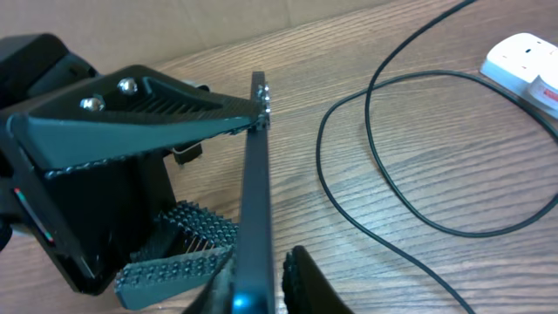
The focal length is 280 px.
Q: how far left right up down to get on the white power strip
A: right: 26.1 cm, up: 3.4 cm
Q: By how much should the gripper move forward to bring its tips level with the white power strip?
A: about 24.6 cm
